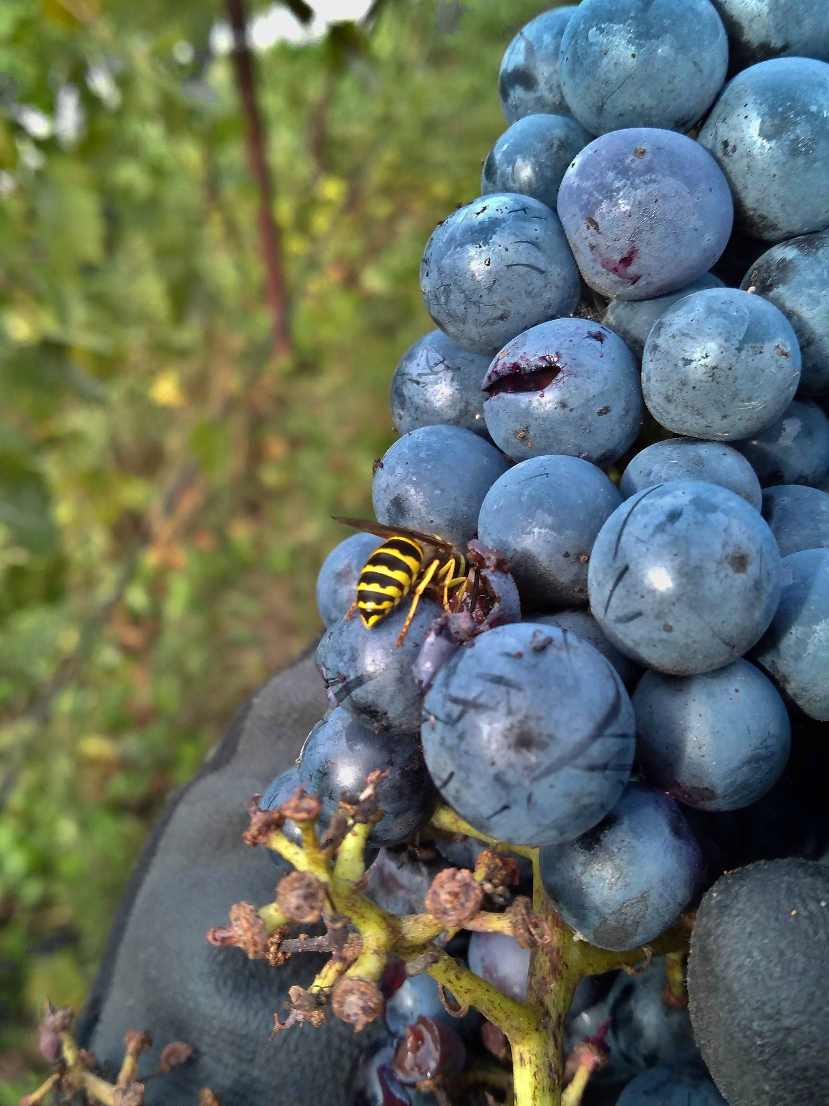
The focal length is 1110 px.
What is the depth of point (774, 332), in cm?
9.7
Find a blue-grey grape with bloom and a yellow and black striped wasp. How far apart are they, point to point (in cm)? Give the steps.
Blue-grey grape with bloom: pixel (527, 733), depth ≈ 8.2 cm
Yellow and black striped wasp: pixel (406, 572), depth ≈ 9.3 cm
Offset across the image ≈ 1.5 cm
Depth offset = 9.3 - 8.2 = 1.1 cm
Total distance = sqrt(offset across the image^2 + depth offset^2) = sqrt(1.5^2 + 1.1^2) = 1.9 cm
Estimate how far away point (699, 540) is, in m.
0.088
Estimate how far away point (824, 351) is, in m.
0.103
